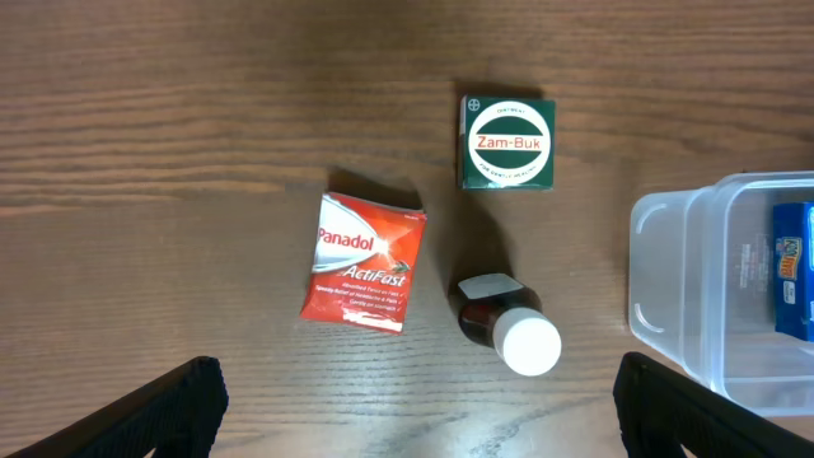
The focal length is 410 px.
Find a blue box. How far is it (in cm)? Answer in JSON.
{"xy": [793, 218], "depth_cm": 30.0}
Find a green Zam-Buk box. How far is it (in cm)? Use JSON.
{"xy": [506, 125], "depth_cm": 27.9}
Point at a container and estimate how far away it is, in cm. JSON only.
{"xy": [702, 243], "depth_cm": 22.7}
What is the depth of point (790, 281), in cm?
30.5
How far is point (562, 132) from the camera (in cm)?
30.9
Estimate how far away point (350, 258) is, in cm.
26.9
